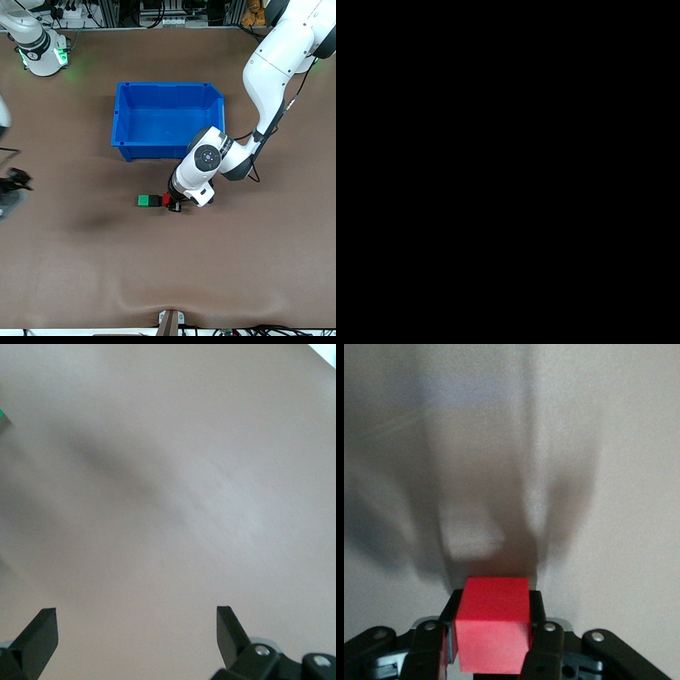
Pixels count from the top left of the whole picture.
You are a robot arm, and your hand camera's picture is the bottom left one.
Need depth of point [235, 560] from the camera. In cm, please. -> Approximately 45.0 cm
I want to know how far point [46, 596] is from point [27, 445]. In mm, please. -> Approximately 261 mm
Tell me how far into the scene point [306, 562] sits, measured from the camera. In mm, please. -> Approximately 447 mm
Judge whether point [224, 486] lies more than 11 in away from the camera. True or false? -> True
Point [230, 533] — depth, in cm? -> Approximately 44.3 cm
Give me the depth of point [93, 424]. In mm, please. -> Approximately 422 mm
